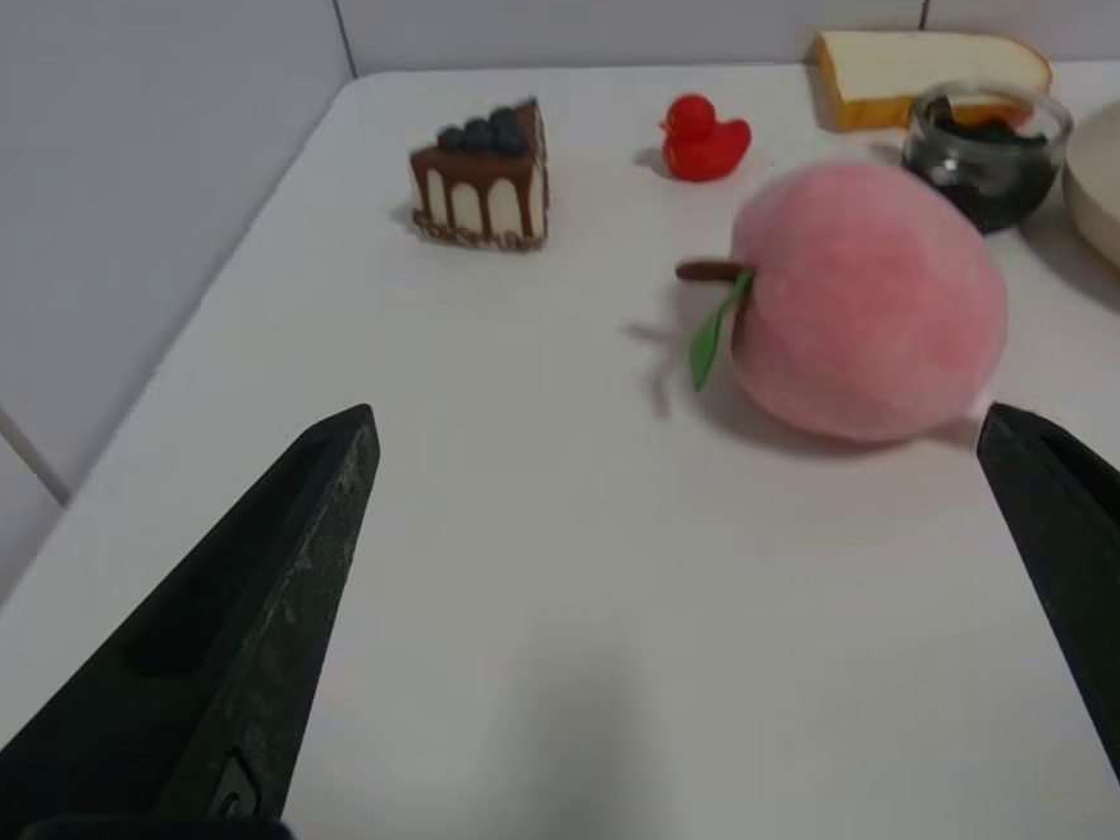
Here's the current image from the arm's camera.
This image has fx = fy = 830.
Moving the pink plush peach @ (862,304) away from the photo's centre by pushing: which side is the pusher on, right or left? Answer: left
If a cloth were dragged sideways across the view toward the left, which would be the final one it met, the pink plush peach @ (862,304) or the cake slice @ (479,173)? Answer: the cake slice
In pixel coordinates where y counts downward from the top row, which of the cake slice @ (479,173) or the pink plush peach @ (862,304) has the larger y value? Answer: the pink plush peach
